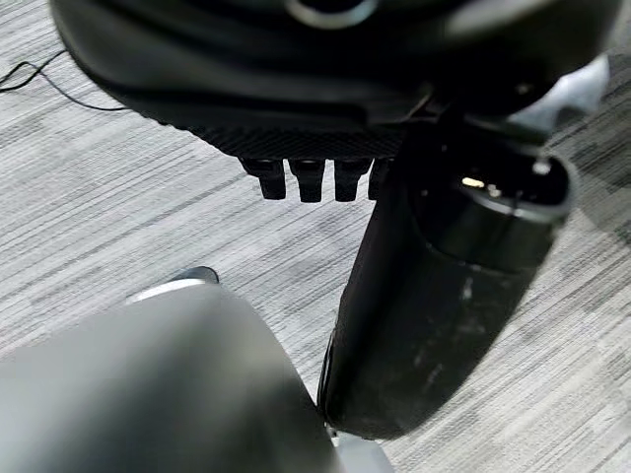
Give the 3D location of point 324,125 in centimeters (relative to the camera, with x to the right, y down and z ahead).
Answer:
(-0.1, -2.5, 6.1)

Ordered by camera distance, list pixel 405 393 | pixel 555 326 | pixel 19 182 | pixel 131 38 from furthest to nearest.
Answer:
1. pixel 555 326
2. pixel 19 182
3. pixel 405 393
4. pixel 131 38

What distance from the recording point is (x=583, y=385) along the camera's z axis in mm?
691

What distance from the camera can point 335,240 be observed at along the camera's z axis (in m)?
0.639

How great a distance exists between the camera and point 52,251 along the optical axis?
22.37 inches

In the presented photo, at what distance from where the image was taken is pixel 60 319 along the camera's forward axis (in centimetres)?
55.9

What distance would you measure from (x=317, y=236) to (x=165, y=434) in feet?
1.868

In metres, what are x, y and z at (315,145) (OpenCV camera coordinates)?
(-0.004, -0.026, 0.076)

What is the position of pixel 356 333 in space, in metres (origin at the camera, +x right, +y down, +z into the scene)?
(0.006, 0.019, 0.067)

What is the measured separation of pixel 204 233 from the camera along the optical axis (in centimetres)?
60.4

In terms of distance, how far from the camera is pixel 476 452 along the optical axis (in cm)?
64.2

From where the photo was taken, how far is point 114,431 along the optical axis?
0.226 feet

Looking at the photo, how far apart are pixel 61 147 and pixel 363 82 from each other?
780mm

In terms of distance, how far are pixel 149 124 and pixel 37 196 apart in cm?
25.0

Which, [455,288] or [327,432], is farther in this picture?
[327,432]

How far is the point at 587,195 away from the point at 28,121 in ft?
4.064

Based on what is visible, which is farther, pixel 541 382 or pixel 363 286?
pixel 541 382

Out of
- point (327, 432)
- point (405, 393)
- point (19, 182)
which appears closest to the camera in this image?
point (405, 393)

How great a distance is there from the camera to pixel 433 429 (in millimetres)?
633

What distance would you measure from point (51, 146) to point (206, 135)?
747 mm

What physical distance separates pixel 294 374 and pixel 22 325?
28.34 inches

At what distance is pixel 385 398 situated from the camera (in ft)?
0.224

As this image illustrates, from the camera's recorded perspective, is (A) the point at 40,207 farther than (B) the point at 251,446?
Yes
